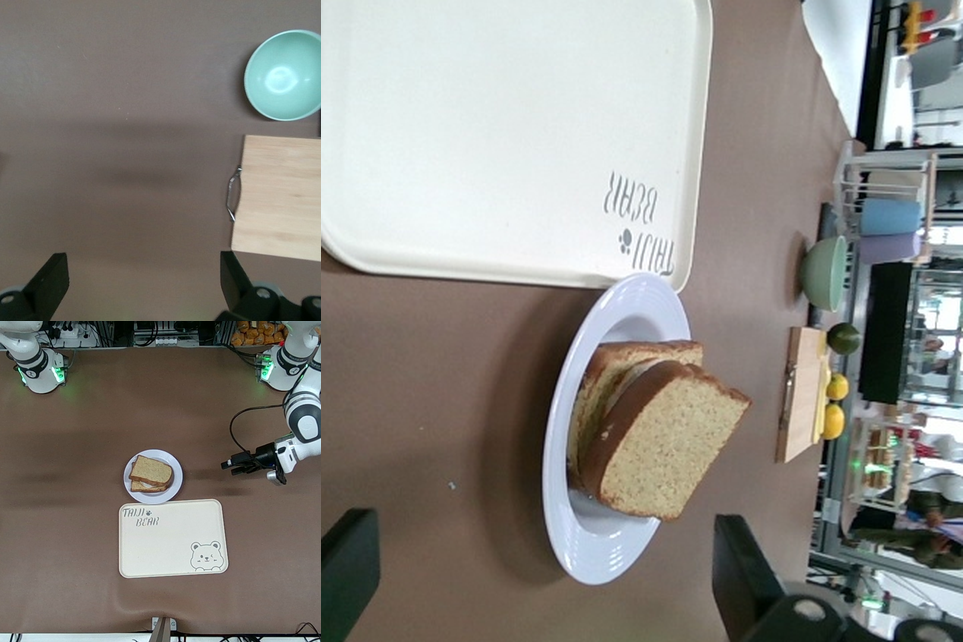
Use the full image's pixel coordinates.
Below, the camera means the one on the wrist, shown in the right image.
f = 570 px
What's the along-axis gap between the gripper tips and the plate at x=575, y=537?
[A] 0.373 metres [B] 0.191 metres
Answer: [B] 0.191 metres
